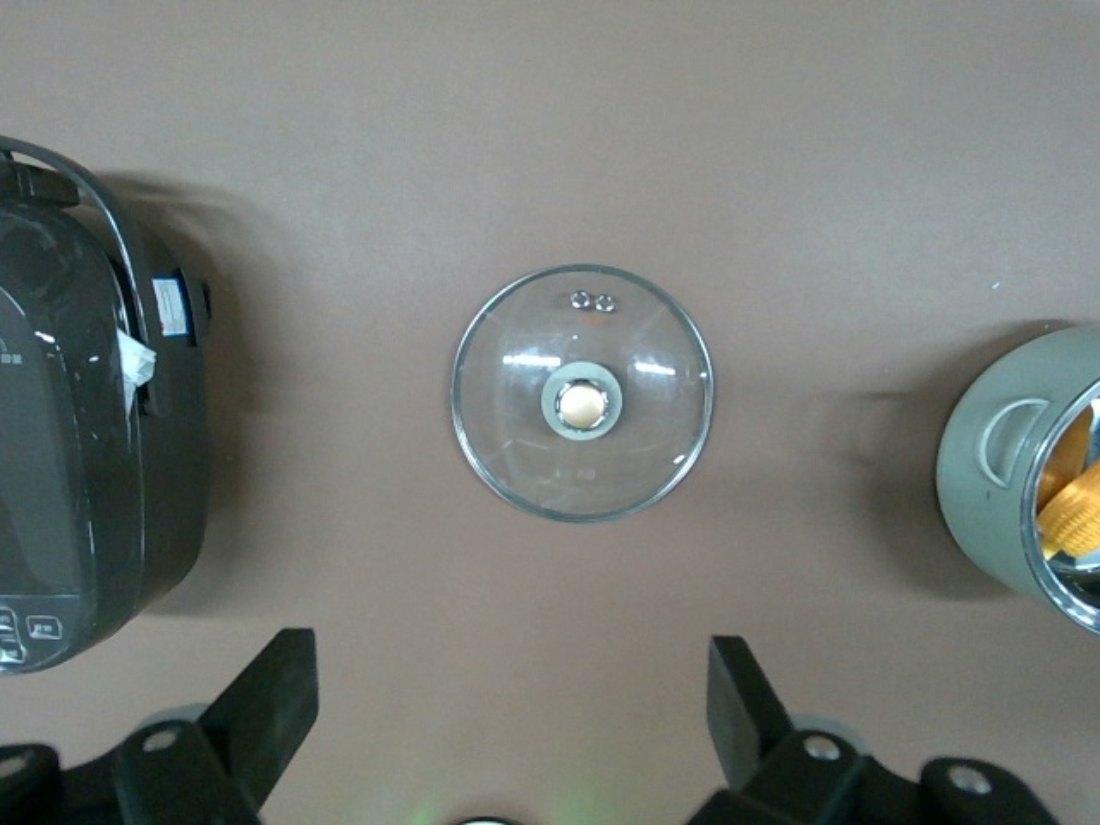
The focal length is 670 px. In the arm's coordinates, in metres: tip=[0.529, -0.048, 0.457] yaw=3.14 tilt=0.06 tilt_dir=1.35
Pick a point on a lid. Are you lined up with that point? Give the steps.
Lid: pixel (581, 391)
Spot straight below the gripper: (550, 421)
Offset right in the picture: about 0.027 m
Offset up in the picture: about 0.027 m
Picture right, in the arm's axes = (cos(yaw), sin(yaw)) = (cos(3.14), sin(3.14)) = (-1.000, 0.002)
Picture up, in the arm's axes = (-sin(yaw), cos(yaw)) = (-0.002, -1.000)
Move = offset right * picture right + offset up * picture up = 0.027 * (-1.000, 0.002) + 0.027 * (-0.002, -1.000) = (-0.027, -0.027) m
Goal = tip + move = (0.529, -0.048) + (-0.027, -0.027) = (0.502, -0.075) m
Distance to move = sqrt((-0.027)^2 + (-0.027)^2) = 0.038 m
Lined up (within 0.02 m)? 0.038 >= 0.02, so no
